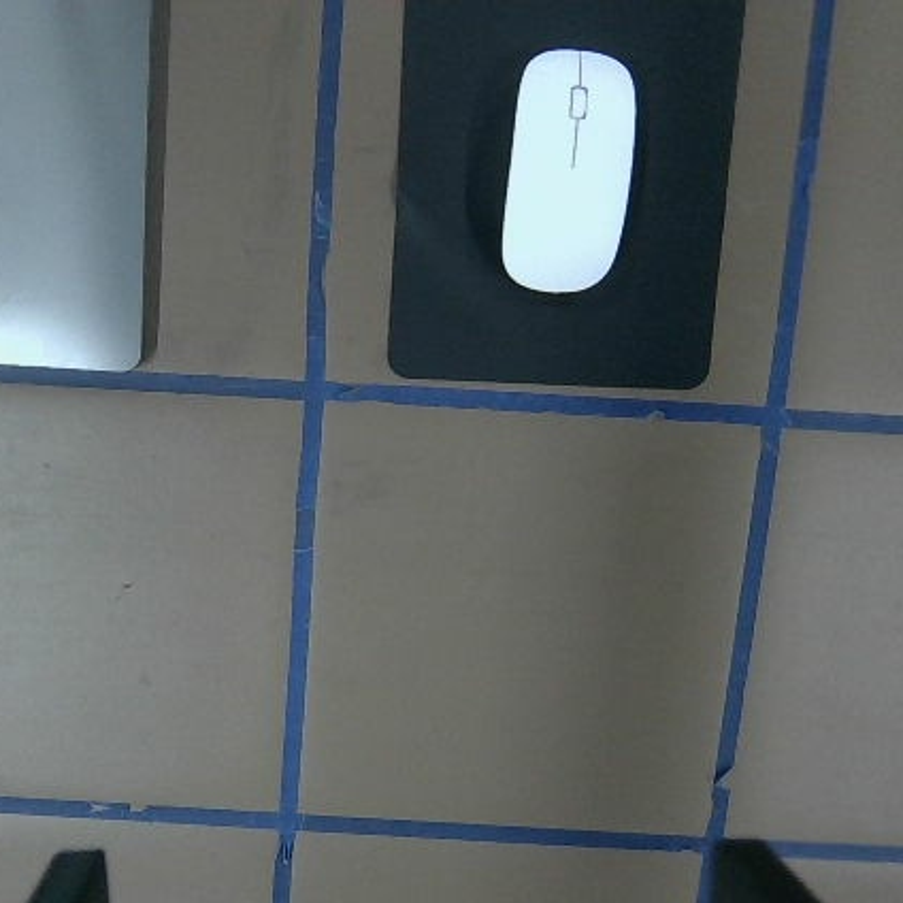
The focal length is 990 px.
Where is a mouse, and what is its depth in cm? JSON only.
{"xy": [573, 139], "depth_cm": 47.0}
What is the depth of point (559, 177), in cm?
47.2
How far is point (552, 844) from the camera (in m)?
0.556
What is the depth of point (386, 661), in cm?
53.8
